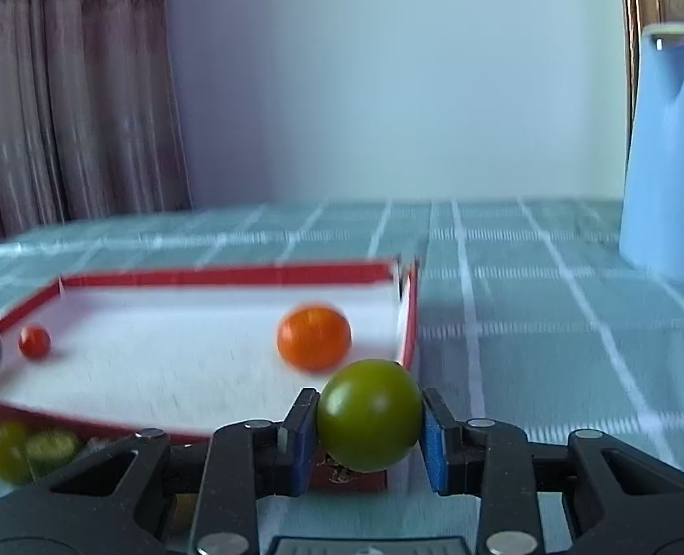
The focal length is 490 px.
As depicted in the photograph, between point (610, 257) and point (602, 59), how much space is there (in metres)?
0.702

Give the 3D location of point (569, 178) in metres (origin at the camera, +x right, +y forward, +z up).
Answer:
(0.513, 1.015, 0.228)

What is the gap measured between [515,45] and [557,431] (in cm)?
98.7

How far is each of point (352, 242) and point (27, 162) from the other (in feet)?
2.853

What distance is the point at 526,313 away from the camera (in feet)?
1.116

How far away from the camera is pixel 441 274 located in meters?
0.426

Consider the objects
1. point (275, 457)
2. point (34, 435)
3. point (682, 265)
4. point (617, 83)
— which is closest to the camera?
point (275, 457)

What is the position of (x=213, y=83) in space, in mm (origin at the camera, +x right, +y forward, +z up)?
(-376, 1314, 560)

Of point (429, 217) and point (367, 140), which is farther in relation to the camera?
point (367, 140)

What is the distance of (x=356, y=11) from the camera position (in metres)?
1.079

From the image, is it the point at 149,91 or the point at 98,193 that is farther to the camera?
the point at 149,91

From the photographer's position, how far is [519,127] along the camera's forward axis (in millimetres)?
1027

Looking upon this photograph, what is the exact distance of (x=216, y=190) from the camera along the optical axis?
1446 millimetres

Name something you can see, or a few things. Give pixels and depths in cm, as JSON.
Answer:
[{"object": "tomato", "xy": [33, 342], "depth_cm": 32.7}, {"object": "round green fruit", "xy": [371, 411], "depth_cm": 12.1}, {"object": "checked green cloth", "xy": [604, 372], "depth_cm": 26.1}, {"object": "orange fruit", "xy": [315, 337], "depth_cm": 28.2}, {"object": "red box", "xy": [407, 332], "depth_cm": 27.6}]

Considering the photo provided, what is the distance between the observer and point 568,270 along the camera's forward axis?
41.0 cm

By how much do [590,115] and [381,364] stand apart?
3.415ft

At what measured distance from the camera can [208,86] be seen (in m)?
1.326

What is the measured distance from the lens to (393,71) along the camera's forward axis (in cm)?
110.2
